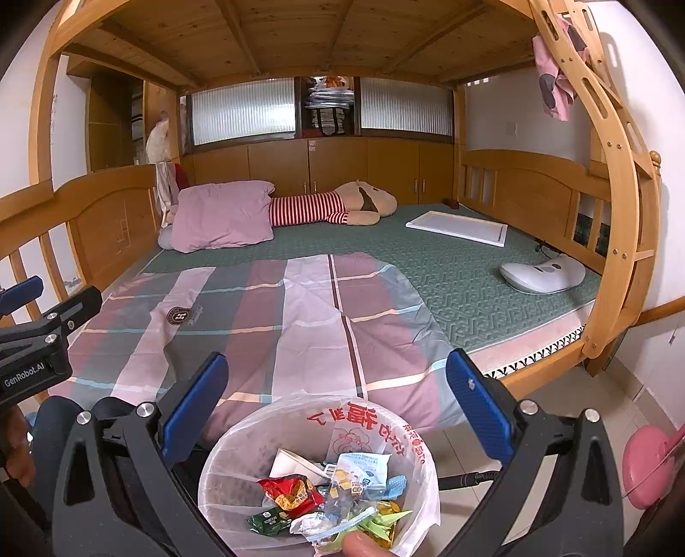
Prompt: I'd like the distance from the camera to point x=434, y=93. Round it.
Response: The camera is 5 feet from point x=434, y=93.

Prompt: I'd like the distance from the camera to point x=564, y=308. Round it.
Response: The camera is 2 feet from point x=564, y=308.

Prompt: I'd like the distance from the camera to point x=332, y=153. Round it.
Response: The camera is 5 feet from point x=332, y=153.

Prompt: I'd like the distance from the camera to point x=229, y=199. Round it.
Response: The camera is 4 feet from point x=229, y=199.

Prompt: I'd like the distance from the camera to point x=339, y=193. Round it.
Response: The camera is 5 feet from point x=339, y=193.

